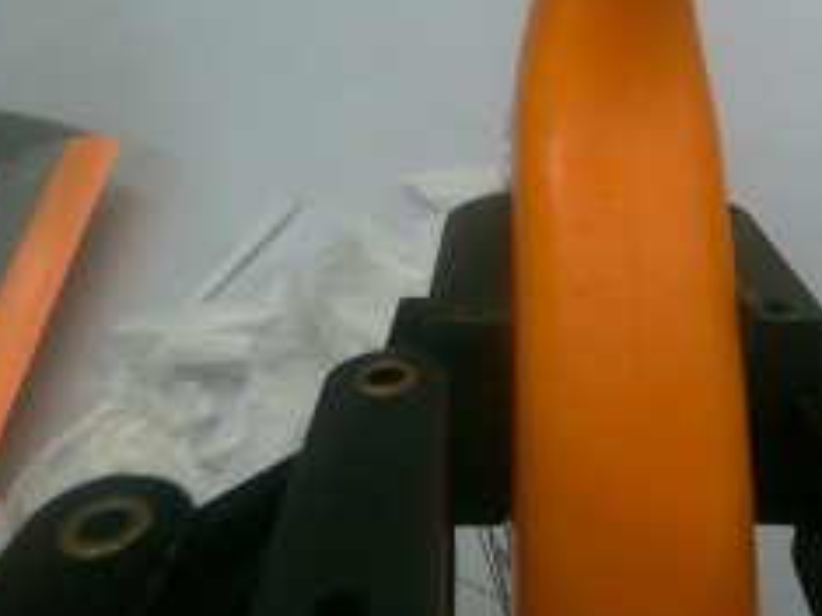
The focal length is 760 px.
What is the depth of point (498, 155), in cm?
26.9
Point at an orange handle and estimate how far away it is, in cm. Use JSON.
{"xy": [634, 544], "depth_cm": 6.7}
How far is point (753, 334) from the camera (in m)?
0.077
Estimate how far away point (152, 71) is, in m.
0.344
